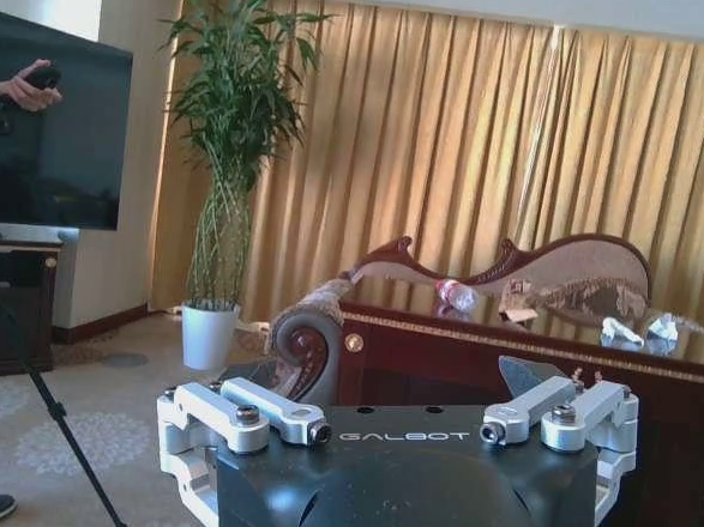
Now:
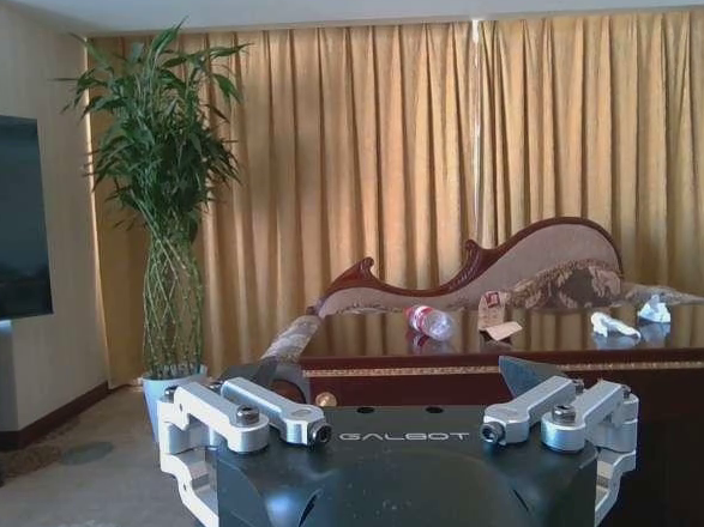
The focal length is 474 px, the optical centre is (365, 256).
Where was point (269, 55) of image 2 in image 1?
[350, 28]
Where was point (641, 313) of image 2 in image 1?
[651, 327]
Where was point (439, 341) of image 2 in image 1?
[461, 313]
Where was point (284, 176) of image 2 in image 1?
[343, 146]
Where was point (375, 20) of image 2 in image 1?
[459, 11]
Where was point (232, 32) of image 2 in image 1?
[320, 0]
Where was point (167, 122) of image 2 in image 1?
[247, 76]
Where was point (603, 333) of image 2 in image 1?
[610, 335]
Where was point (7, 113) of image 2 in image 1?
[108, 42]
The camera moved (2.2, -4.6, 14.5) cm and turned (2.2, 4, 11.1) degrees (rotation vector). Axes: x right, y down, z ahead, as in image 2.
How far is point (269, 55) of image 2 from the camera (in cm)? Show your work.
In image 1: (350, 28)
Lens distortion: small
With the camera's turn undone = (350, 28) rotated by (-2.2, -4, -11.1) degrees = (276, 58)
Shift in x = 276 - 269 = 7 px, too small to triangulate
Depth ≈ 303.9 cm
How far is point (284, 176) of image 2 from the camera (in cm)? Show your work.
In image 1: (343, 146)
Lens distortion: small
With the camera's turn undone = (343, 146) rotated by (-2.2, -4, -11.1) degrees = (291, 174)
Shift in x = 291 - 284 = 7 px, too small to triangulate
Depth ≈ 309.2 cm
